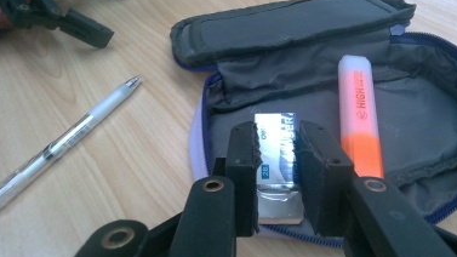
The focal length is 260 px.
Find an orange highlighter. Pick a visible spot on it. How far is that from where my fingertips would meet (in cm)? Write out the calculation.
Where the fingertips would meet: pixel (274, 143), depth ≈ 11.2 cm
Orange highlighter: pixel (360, 115), depth ≈ 18.3 cm
Ahead = object depth - fingertip depth = 18.3 - 11.2 = 7.1 cm
Right of the fingertips ≈ 6.5 cm
Down from the fingertips ≈ -1.5 cm
Total distance = sqrt(ahead^2 + right^2 + down^2) = sqrt(7.1^2 + 6.5^2 + (-1.5)^2) = 9.7 cm
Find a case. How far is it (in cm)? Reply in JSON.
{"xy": [434, 104], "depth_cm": 21.1}
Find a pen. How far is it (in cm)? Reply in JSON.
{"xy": [70, 143], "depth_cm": 19.6}
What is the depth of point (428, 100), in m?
0.214
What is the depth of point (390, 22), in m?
0.224
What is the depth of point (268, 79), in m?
0.221
